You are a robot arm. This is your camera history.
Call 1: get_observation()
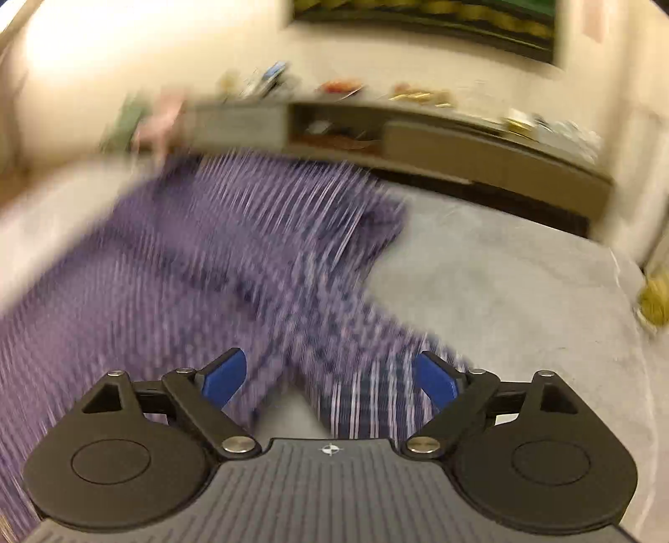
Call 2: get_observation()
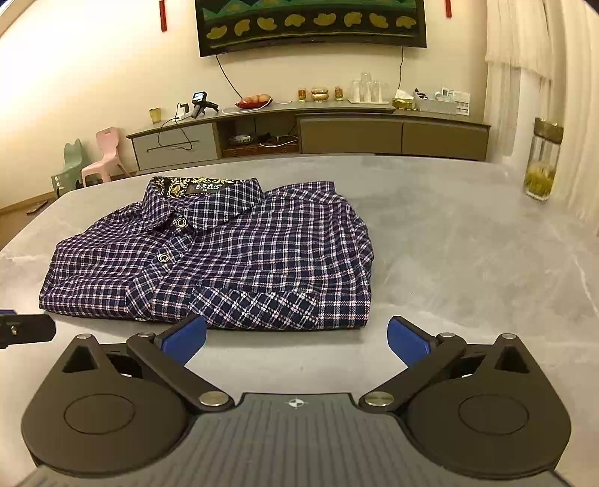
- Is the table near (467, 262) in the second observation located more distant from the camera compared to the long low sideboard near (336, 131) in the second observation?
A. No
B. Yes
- A
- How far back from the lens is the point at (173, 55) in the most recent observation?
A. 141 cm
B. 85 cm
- A
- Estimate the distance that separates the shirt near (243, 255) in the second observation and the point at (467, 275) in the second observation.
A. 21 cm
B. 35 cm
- A
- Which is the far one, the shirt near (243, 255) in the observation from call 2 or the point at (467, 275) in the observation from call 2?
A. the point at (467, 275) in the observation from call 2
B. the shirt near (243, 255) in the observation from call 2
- B
